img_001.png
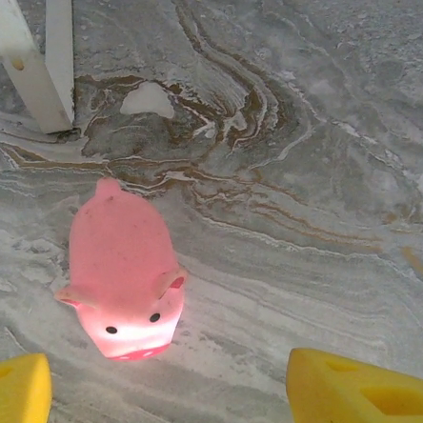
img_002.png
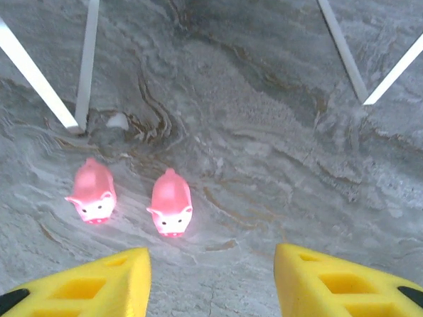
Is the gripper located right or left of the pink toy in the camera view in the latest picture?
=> Right.
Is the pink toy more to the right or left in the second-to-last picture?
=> Left.
